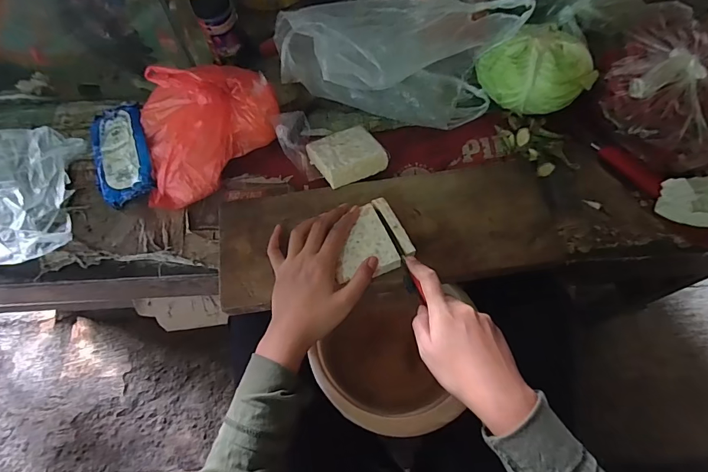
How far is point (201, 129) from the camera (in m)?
0.472
